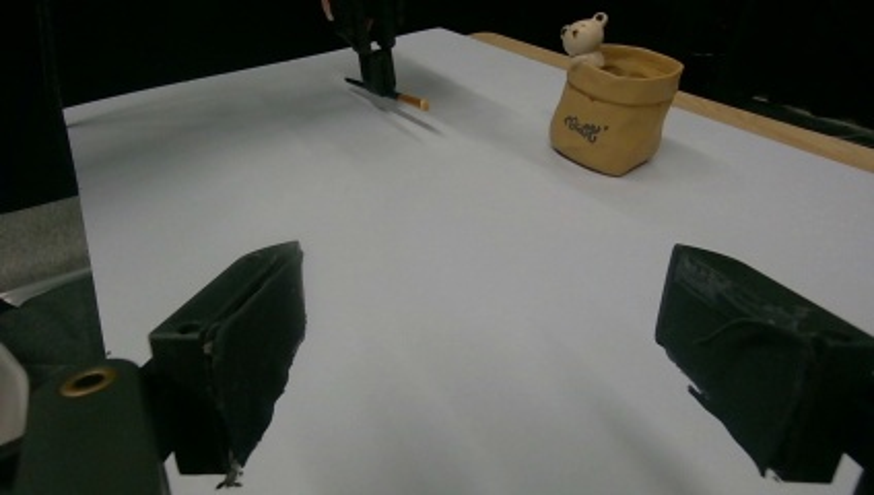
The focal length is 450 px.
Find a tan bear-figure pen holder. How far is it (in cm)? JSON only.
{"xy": [617, 97], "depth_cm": 31.0}
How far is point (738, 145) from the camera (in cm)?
38.1
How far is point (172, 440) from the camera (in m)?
0.067
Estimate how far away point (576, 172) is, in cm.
35.3
